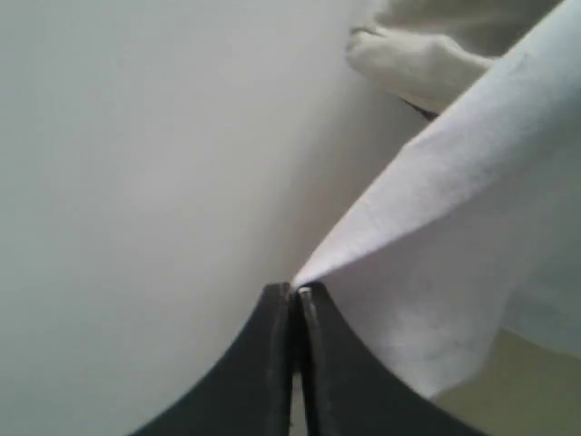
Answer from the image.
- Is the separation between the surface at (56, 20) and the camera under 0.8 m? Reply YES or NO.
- YES
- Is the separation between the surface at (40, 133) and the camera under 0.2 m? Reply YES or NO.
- NO
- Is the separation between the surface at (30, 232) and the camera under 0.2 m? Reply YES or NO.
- NO
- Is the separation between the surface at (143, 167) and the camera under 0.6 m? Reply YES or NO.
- YES
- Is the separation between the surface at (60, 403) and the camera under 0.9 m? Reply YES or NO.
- YES
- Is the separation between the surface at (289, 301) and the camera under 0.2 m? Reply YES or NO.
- YES
